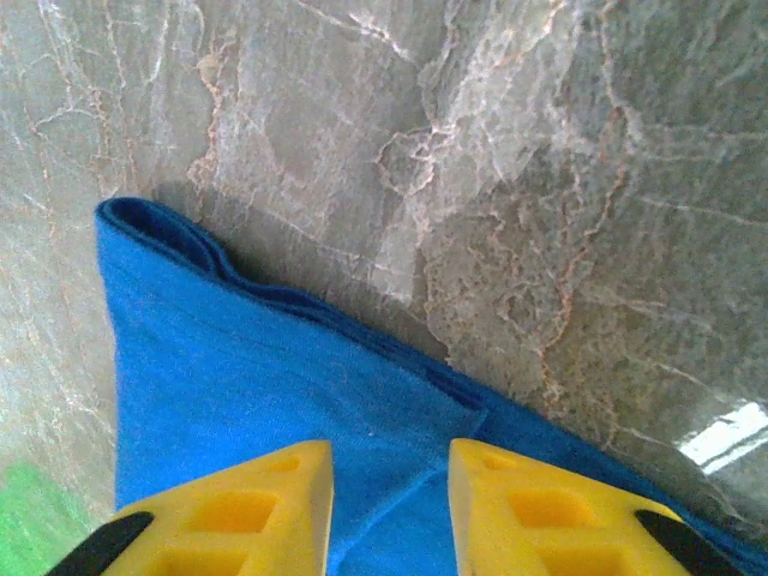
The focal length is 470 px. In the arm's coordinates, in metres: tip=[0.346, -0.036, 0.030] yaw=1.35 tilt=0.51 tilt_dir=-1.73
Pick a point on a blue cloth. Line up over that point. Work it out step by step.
Blue cloth: pixel (238, 369)
Where the gripper would land: (416, 424)
Error right in the image ≈ -0.048 m
Error up in the image ≈ 0.002 m
Image right, in the arm's axes = (cos(yaw), sin(yaw)) = (cos(1.35), sin(1.35)) = (0.219, 0.976)
Image up, in the arm's axes = (-sin(yaw), cos(yaw)) = (-0.976, 0.219)
Move = error right * image right + error up * image up = -0.048 * (0.219, 0.976) + 0.002 * (-0.976, 0.219) = (-0.012, -0.046) m
New position = tip + move = (0.346, -0.036) + (-0.012, -0.046) = (0.334, -0.082) m
Distance to move = sqrt((-0.012)^2 + (-0.046)^2) = 0.048 m
Lined up before moving (within 0.02 m)? 0.048 >= 0.02, so no
